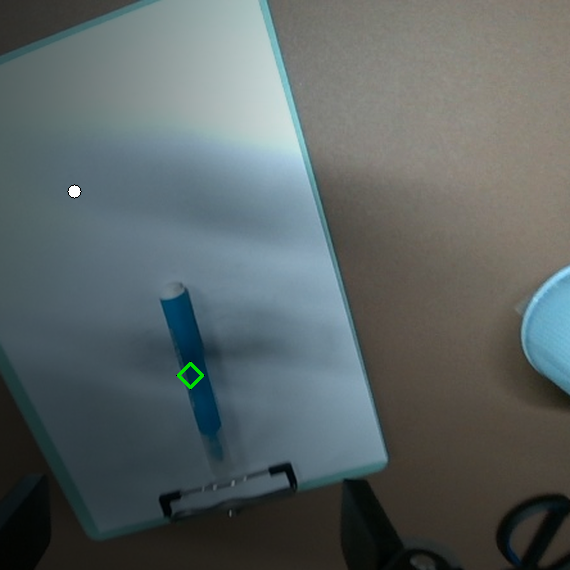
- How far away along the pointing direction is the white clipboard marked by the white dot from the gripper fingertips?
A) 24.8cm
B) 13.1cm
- B) 13.1cm
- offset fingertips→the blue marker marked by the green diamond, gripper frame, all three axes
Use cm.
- Left by 1.4cm, up by 0.4cm, forward by 14.0cm.
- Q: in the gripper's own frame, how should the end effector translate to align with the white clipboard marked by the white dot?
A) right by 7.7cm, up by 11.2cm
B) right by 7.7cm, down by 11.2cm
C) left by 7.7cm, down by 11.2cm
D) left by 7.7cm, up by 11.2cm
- D) left by 7.7cm, up by 11.2cm
